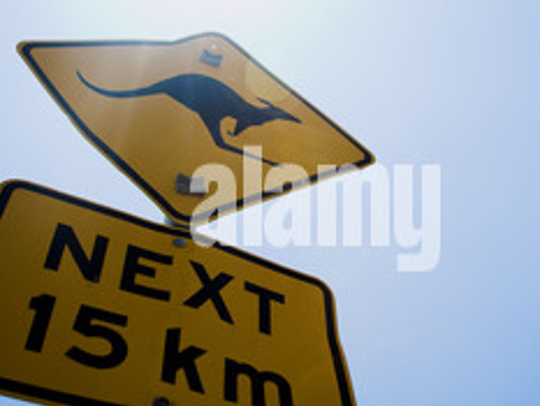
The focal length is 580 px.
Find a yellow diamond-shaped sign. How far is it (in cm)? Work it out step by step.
Location: (191, 121)
Edges: (19, 52), (367, 163)
Apparent span = √((367 - 19)² + (163 - 52)²) = 365 px
Actual span ≈ 84.3 cm
Distance from the camera = focal length · actual span / apparent span = 580 · 84.3 / 365 = 134.0 cm
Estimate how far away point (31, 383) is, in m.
0.878
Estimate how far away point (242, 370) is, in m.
1.055
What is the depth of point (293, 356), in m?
1.130
